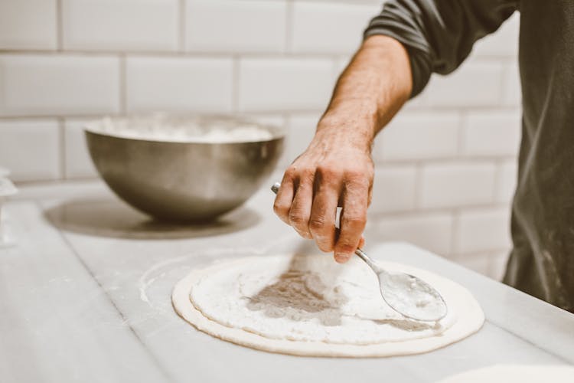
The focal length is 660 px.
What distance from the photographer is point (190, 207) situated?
39.5 inches

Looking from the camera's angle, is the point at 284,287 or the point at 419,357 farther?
the point at 284,287

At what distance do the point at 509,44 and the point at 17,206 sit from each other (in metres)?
1.20

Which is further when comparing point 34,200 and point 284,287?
point 34,200

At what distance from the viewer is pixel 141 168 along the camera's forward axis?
96 centimetres

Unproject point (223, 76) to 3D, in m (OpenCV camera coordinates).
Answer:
(-0.13, -0.23, 1.31)

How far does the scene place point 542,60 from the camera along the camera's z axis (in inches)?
37.0

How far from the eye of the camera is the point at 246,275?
82 cm

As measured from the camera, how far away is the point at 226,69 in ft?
4.31

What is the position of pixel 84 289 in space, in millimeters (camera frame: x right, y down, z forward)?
(-235, 114, 766)

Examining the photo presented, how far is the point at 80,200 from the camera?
1188mm

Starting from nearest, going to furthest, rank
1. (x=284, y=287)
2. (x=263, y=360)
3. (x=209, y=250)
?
1. (x=263, y=360)
2. (x=284, y=287)
3. (x=209, y=250)

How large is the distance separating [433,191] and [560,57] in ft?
2.46

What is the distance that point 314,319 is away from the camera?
0.69m

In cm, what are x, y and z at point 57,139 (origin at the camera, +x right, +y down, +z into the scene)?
(-42, -9, 119)

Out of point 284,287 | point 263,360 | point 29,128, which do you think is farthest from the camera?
point 29,128

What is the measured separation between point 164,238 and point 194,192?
0.08 m

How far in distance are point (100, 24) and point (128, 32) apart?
5cm

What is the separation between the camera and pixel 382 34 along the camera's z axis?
1035 mm

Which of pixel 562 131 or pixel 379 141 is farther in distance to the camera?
pixel 379 141

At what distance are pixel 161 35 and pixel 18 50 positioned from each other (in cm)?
25

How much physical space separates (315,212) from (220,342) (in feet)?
0.55

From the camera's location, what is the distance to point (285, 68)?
54.1 inches
